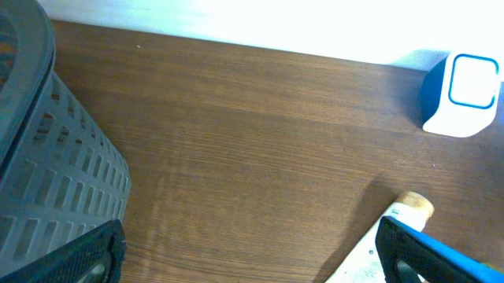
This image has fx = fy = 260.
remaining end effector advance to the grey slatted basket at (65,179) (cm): 11.4
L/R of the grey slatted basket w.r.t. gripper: left
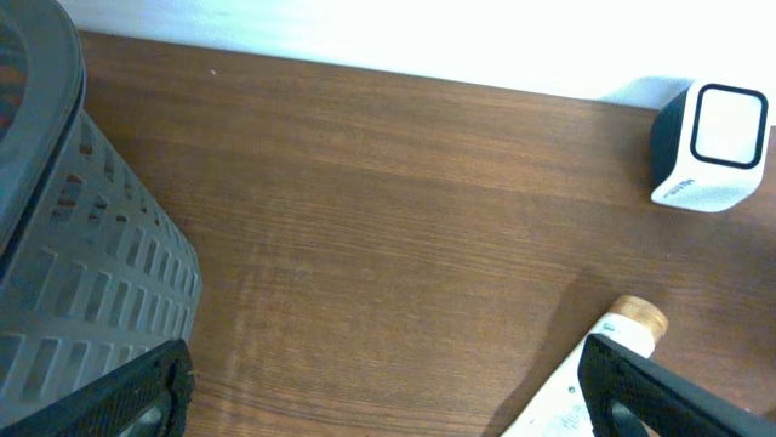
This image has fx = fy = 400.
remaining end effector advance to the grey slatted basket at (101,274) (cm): 11.4
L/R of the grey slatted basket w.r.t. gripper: left
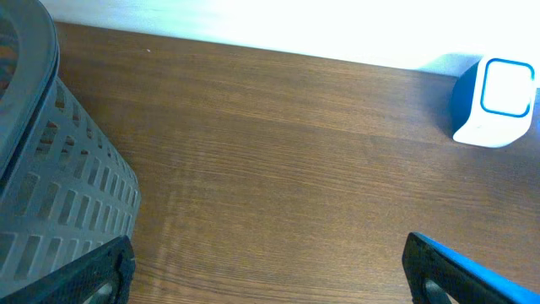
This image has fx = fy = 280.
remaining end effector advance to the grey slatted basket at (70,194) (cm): 11.4
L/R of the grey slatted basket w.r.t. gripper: left
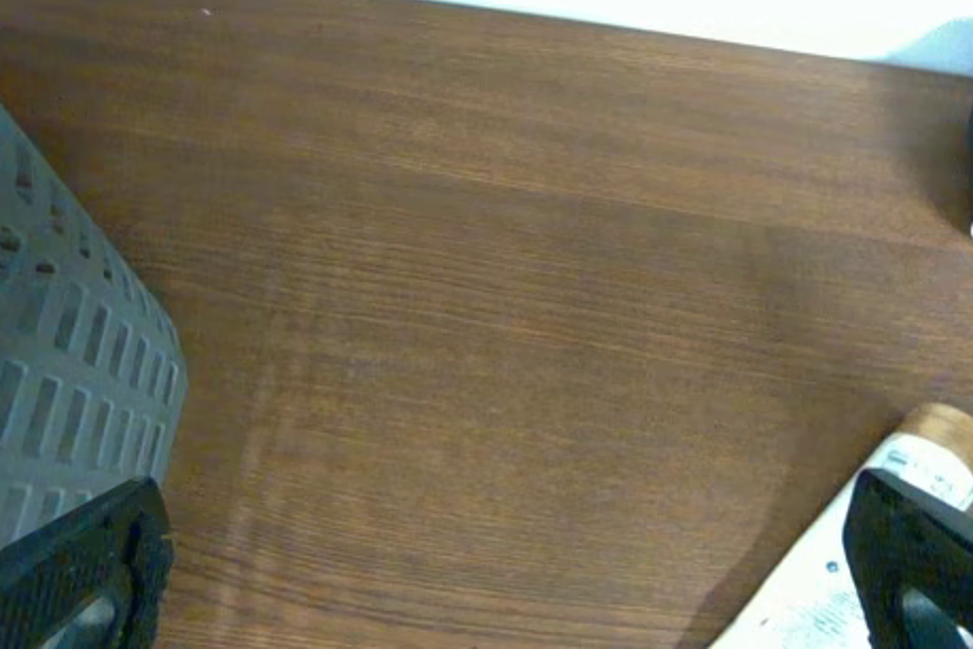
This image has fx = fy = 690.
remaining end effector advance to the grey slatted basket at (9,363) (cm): 11.4
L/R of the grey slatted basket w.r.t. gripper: left
